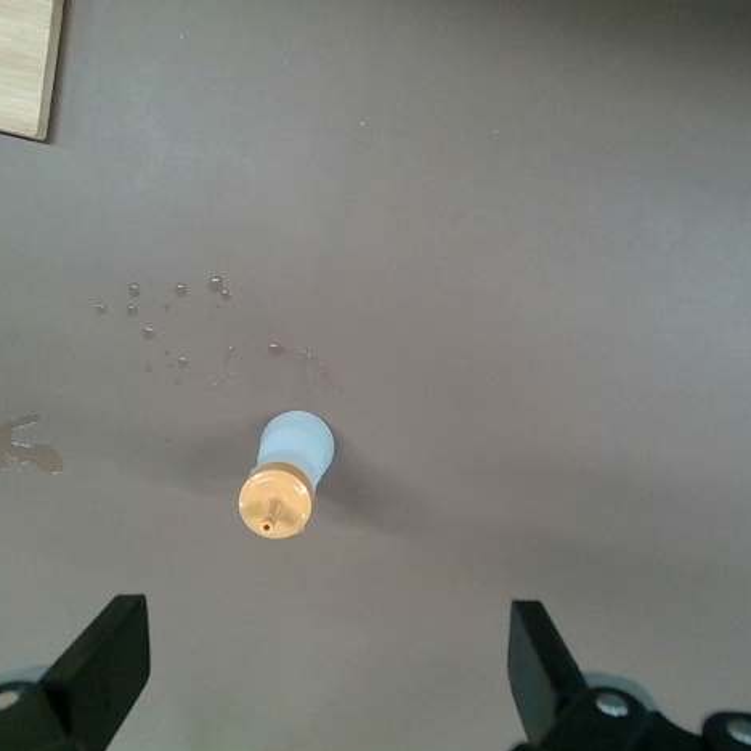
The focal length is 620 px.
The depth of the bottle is 52.7cm.
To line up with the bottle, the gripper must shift left.
